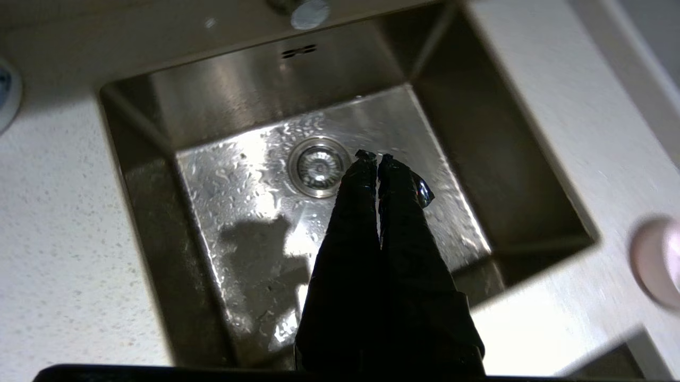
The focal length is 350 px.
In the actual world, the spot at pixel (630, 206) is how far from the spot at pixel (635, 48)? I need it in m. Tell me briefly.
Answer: Between the spot at pixel (630, 206) and the spot at pixel (635, 48), the distance is 0.222 m.
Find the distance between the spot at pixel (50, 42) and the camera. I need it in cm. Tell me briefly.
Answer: The distance between the lens and the spot at pixel (50, 42) is 43.6 cm.
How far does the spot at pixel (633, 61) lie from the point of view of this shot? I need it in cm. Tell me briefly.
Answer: The distance between the lens and the spot at pixel (633, 61) is 48.3 cm.
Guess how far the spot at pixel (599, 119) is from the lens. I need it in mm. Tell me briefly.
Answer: Looking through the camera, the spot at pixel (599, 119) is about 528 mm away.
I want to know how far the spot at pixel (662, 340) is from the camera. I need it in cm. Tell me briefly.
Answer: Looking through the camera, the spot at pixel (662, 340) is about 43.0 cm away.
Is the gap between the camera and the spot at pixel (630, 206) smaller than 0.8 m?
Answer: yes
